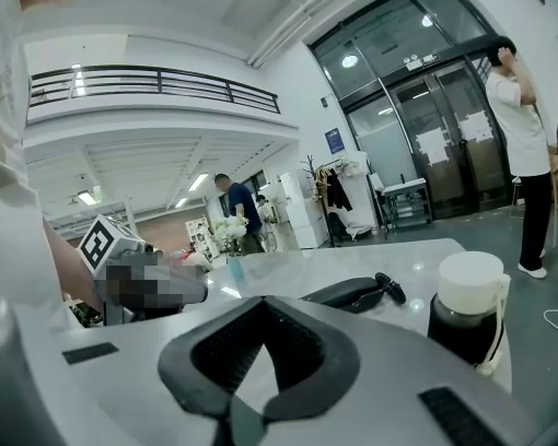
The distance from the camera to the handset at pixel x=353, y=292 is 0.30 m.
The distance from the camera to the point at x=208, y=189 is 4.34 m.
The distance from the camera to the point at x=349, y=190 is 2.92 m.
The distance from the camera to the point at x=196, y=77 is 2.03 m.
